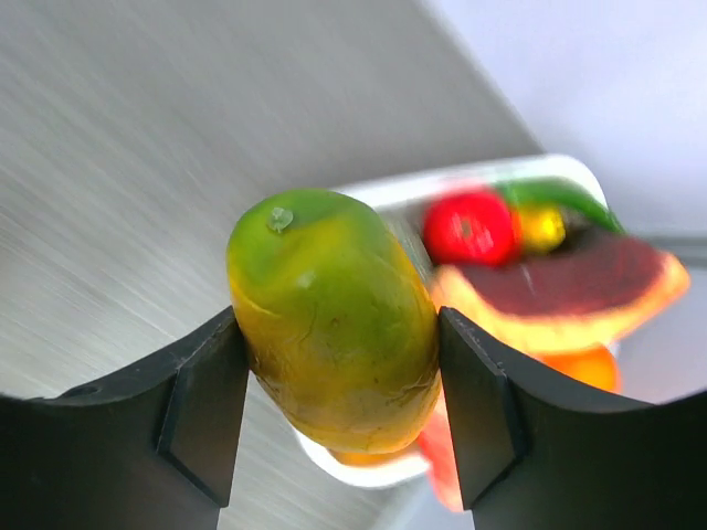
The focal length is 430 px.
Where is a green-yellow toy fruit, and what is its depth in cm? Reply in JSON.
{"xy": [333, 332], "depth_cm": 11.5}
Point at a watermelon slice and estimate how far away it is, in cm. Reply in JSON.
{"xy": [563, 282], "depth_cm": 35.2}
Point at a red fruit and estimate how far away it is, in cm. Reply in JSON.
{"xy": [470, 226], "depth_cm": 34.0}
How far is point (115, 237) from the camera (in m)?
0.354
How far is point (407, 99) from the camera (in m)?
0.444
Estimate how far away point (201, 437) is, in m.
0.094
